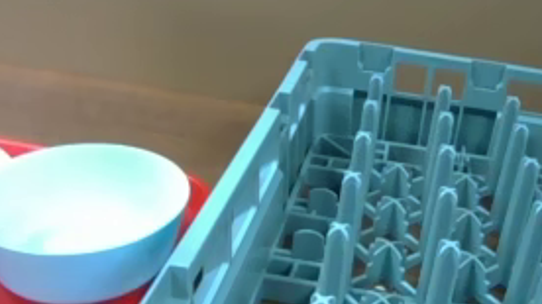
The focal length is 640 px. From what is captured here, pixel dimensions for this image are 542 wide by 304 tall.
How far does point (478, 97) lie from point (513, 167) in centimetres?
7.9

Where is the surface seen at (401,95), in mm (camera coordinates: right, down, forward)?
(109, -48, 523)

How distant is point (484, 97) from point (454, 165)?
6.6 cm

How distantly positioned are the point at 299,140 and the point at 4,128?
264 mm

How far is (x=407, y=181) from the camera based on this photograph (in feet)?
1.54

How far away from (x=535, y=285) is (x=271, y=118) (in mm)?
181

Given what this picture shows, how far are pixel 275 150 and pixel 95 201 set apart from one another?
13.3 centimetres

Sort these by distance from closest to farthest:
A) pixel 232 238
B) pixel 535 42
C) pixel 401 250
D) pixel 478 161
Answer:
pixel 232 238 < pixel 401 250 < pixel 478 161 < pixel 535 42

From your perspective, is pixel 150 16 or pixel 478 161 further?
pixel 150 16

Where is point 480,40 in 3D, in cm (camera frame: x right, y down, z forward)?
(19.7, -10.6, 57.6)

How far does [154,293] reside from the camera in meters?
0.24

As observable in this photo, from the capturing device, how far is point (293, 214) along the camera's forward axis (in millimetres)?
434

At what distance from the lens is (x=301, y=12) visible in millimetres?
609

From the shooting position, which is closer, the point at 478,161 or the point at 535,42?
the point at 478,161

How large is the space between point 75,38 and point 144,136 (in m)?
0.17

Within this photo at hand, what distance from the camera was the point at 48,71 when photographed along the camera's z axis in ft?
2.27

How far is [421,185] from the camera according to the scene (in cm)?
48.0

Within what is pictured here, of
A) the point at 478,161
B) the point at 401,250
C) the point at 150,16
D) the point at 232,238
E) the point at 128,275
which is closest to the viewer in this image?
the point at 232,238

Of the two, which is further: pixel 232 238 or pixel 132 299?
pixel 132 299

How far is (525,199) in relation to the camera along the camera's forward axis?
1.309ft

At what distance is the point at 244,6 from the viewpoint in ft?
2.04

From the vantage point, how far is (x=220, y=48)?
2.115ft

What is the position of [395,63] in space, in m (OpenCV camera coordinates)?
(0.104, -0.073, 0.519)
